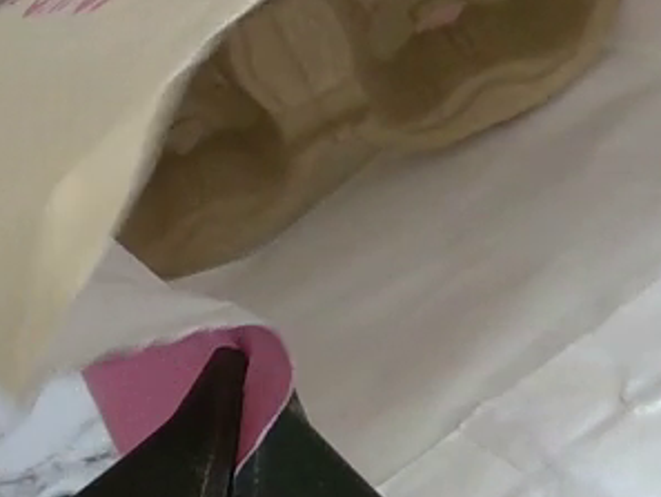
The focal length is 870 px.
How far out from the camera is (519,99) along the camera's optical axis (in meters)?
0.268

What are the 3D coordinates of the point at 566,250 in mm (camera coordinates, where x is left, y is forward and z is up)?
(-55, 208, -1)

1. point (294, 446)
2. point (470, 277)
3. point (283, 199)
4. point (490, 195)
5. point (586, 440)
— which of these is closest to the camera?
point (294, 446)

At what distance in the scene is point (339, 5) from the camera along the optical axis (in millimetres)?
283

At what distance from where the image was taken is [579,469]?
15.2 cm

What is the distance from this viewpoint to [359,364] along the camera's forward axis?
8.20 inches

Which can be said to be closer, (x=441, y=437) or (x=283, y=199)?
(x=441, y=437)

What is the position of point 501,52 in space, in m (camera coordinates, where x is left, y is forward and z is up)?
(-0.052, 0.271, 0.060)

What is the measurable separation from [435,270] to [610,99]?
0.074m

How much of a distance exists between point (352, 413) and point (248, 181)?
13.0cm

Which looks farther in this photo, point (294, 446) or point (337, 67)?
point (337, 67)

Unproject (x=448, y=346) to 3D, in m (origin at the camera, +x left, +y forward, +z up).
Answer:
(-0.026, 0.197, -0.022)

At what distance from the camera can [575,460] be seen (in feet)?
0.505

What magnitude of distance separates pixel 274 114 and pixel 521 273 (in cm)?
11.4

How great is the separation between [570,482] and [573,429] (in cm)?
1.2

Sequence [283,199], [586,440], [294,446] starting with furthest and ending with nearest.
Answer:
1. [283,199]
2. [586,440]
3. [294,446]

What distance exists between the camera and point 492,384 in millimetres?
178

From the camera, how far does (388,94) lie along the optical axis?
0.941 feet

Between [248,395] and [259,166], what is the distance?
186 millimetres

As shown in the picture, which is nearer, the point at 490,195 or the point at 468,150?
the point at 490,195

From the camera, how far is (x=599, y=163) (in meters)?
0.231

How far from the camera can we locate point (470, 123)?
0.273 metres

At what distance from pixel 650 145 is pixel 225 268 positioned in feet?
0.487
